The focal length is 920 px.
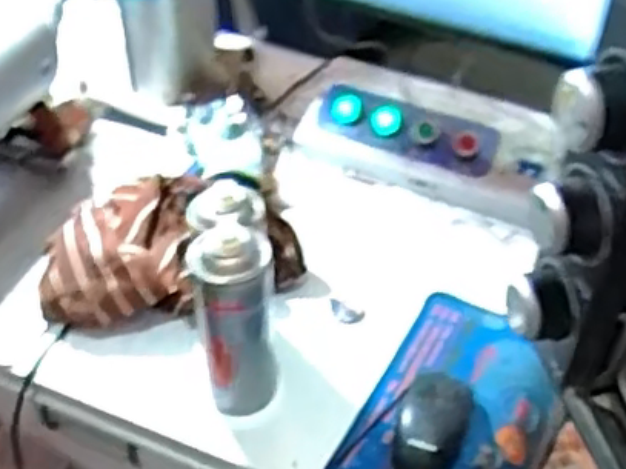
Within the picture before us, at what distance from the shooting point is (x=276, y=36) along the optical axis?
4.876ft

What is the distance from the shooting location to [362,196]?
3.722ft

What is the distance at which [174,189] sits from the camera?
40.82 inches

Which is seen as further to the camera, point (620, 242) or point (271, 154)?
point (271, 154)

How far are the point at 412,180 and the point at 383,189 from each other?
0.124ft

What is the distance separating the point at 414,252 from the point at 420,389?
0.255 m

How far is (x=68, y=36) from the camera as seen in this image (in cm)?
154.6

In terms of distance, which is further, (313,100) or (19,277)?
(313,100)

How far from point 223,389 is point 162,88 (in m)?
0.532

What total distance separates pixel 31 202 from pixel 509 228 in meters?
0.555

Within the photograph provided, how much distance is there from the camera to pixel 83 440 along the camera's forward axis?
95.1 cm

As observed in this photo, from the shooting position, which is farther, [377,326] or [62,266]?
[377,326]

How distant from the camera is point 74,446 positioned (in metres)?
0.991

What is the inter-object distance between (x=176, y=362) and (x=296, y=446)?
165 millimetres

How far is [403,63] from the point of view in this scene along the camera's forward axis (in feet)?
4.034

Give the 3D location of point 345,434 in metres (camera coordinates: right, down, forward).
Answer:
(0.031, 0.189, 0.872)

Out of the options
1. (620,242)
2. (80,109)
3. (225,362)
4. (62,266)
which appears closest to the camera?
(620,242)

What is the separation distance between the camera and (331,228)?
44.56 inches

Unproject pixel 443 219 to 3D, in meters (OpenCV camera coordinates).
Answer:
(0.156, -0.018, 1.096)

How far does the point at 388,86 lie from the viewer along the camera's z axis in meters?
1.153

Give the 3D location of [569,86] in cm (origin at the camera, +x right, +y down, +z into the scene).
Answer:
(13.7, -7.9, 48.7)

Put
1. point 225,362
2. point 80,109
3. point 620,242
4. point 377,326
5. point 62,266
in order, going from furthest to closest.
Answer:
point 80,109 > point 377,326 > point 62,266 > point 225,362 > point 620,242

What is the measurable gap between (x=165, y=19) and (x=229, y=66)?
13.8 cm
